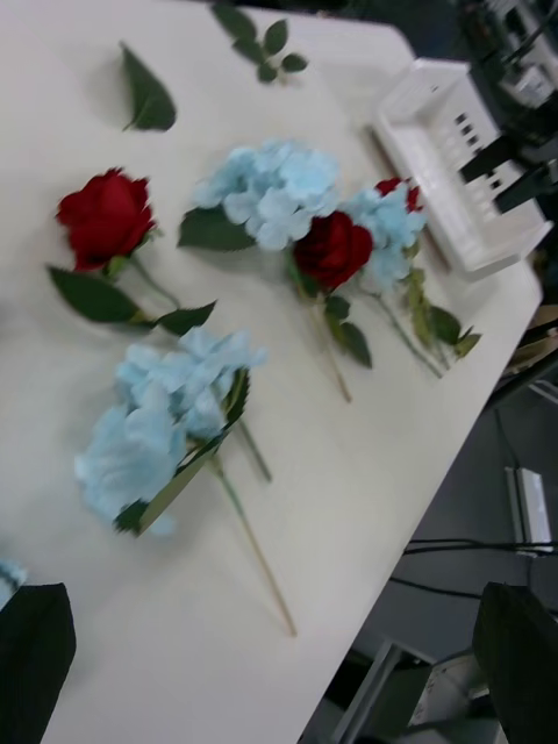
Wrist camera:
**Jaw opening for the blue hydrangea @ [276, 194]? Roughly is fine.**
11 cm.

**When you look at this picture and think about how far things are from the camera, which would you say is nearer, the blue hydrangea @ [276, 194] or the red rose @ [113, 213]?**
The red rose.

